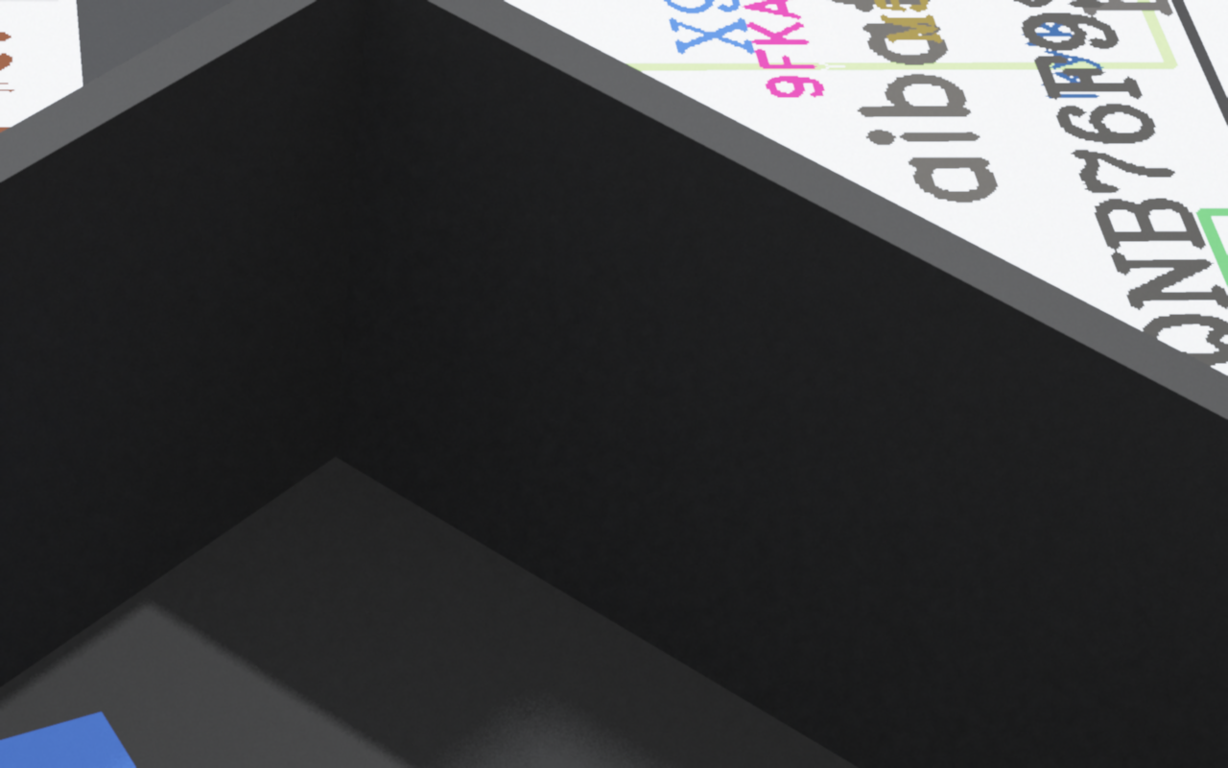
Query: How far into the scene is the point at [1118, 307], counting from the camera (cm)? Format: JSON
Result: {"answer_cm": 91.2}
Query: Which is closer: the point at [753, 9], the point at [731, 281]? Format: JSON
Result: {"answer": "point at [731, 281]"}
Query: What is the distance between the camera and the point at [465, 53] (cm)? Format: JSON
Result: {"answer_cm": 76.3}
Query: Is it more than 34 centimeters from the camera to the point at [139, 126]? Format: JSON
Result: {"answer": true}
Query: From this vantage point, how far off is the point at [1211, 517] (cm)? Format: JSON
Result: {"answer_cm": 69.9}
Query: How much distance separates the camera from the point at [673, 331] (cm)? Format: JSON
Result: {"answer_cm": 76.2}
